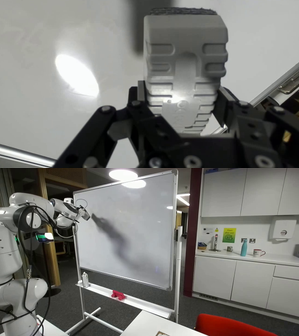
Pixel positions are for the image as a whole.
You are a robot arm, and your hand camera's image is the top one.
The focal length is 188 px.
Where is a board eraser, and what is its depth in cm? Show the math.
Position in the image: (186, 36)
Opposite edges: (145, 70), (225, 70)
Apparent span = 225 - 145 = 80 px
True span ≈ 5.9 cm
Depth = focal length × true span / apparent span = 188 × 5.9 / 80 = 13.9 cm
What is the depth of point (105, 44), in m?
0.25
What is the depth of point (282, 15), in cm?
30.6
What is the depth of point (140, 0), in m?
0.23
